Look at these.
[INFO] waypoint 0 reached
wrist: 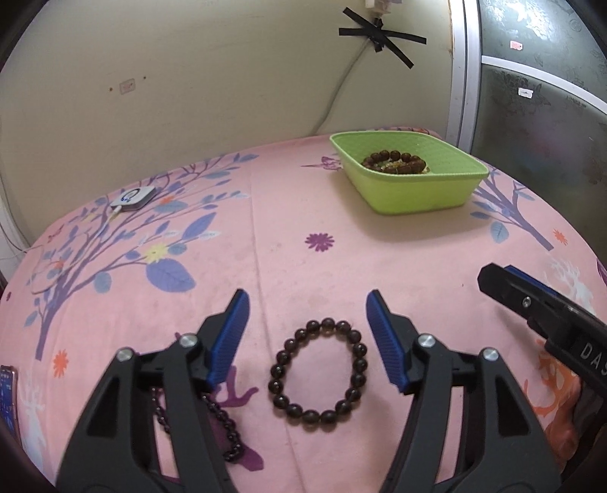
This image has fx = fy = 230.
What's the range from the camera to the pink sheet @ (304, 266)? Roughly 7.4 inches.
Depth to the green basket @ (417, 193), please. Roughly 8.1 inches.
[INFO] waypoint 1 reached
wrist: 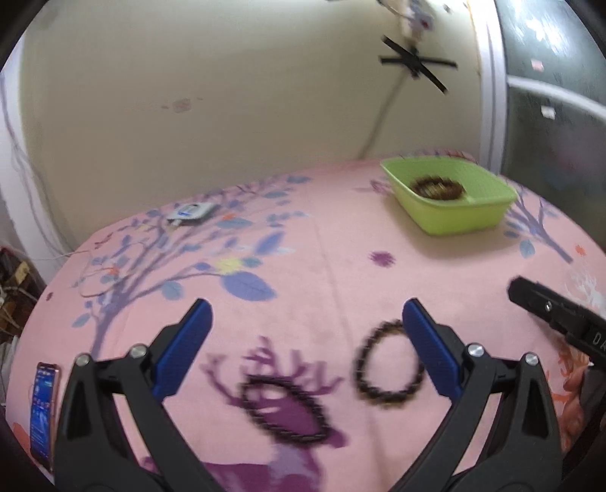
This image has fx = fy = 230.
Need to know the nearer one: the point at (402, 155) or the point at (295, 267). The point at (295, 267), by the look of it.
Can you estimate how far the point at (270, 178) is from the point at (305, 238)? Close to 9.8 inches.
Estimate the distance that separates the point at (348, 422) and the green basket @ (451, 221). Somewhere around 8.9 inches.
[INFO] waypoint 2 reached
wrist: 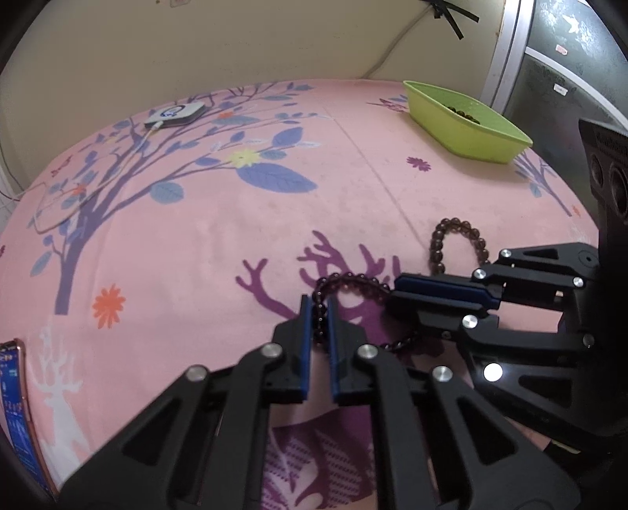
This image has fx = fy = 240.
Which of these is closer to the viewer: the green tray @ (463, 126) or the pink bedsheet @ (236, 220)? The pink bedsheet sits closer.
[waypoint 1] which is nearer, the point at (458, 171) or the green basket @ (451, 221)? the green basket @ (451, 221)
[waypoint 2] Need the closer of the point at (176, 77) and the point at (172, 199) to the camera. The point at (172, 199), it seems.
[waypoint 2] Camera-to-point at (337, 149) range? The depth is 8.9 inches.
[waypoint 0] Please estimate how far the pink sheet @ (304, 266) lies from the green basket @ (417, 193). I'd say 5.1 inches.
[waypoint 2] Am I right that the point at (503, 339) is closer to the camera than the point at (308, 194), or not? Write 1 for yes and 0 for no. 1
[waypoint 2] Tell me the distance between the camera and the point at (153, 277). It's 5.1 inches away.
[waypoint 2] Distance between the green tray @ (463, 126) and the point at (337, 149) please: Just about 5.7 inches.
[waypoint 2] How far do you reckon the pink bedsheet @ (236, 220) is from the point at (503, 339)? Just about 6.6 inches.
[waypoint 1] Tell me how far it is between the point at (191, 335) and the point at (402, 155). Straight line: 21.9 inches.
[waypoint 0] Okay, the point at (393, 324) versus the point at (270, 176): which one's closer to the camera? Pretty sure it's the point at (393, 324).
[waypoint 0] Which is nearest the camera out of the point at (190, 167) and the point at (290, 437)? The point at (290, 437), I think.
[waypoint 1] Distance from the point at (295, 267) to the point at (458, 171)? I get 13.0 inches.
